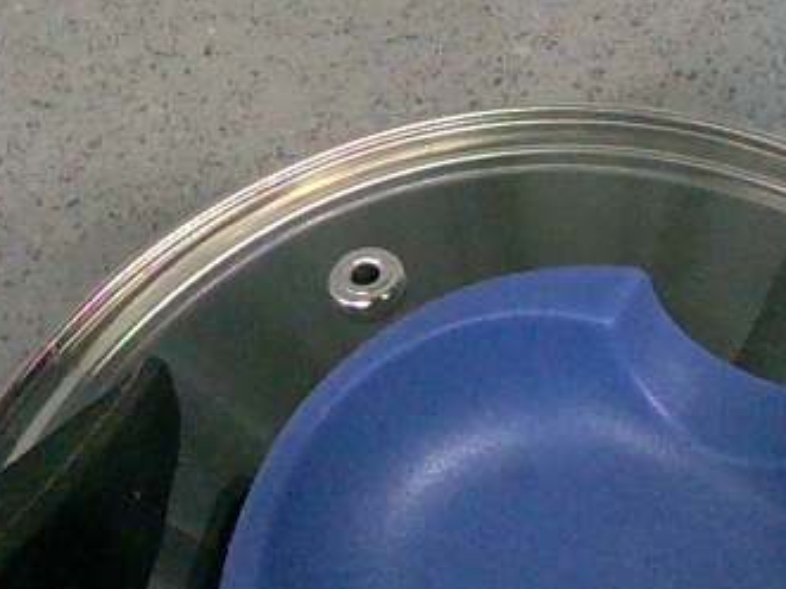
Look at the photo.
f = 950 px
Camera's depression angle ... 59 deg
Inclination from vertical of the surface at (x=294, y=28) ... 90 deg
